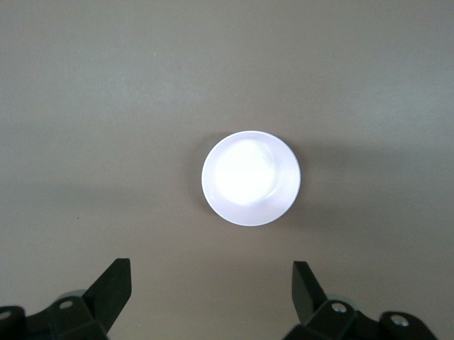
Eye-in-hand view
Does reaching the pink bowl at (x=251, y=178) mean moving the hand left or right? Answer in JSON.

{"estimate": "right"}

How far does the camera sit from the pink bowl at (x=251, y=178)? Answer in cm. Answer in JSON.

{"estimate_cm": 37.9}

The pink bowl at (x=251, y=178): does the gripper go up or down in its camera picture to point straight at it? Answer in JSON.

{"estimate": "up"}

